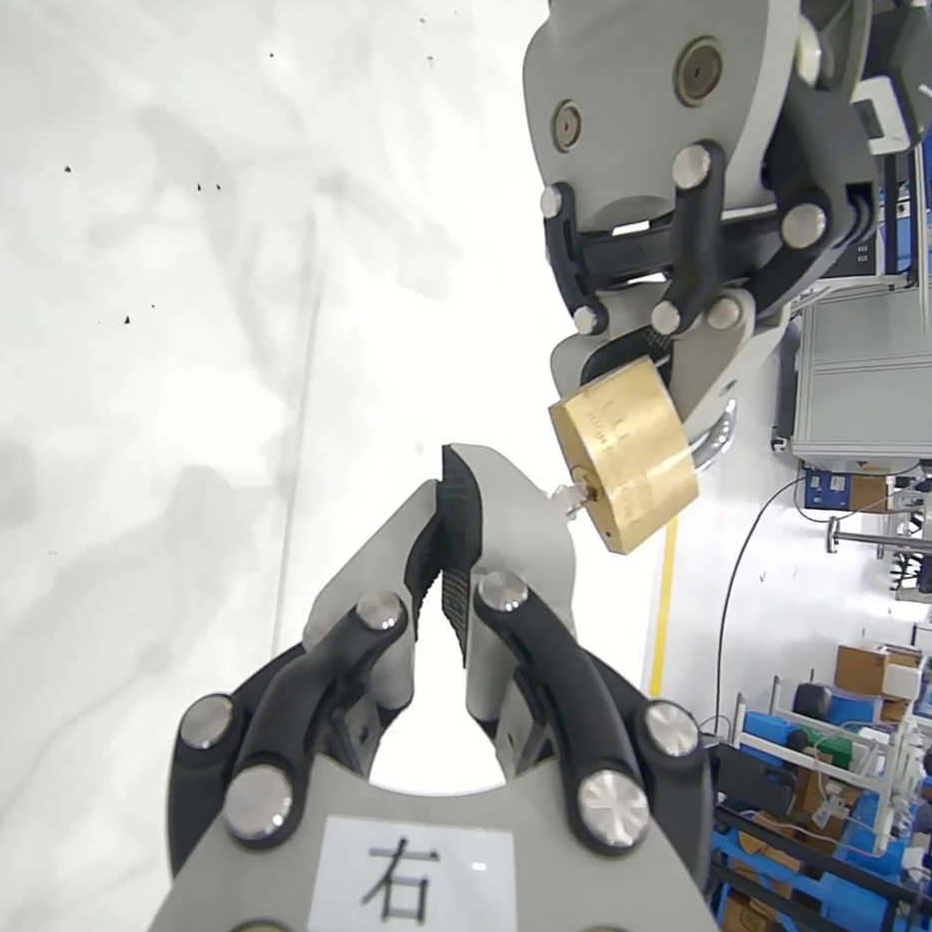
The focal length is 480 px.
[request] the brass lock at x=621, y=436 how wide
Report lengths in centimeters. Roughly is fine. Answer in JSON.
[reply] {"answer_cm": 3}
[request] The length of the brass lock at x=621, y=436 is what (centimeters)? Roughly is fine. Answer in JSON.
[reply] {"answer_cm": 5}
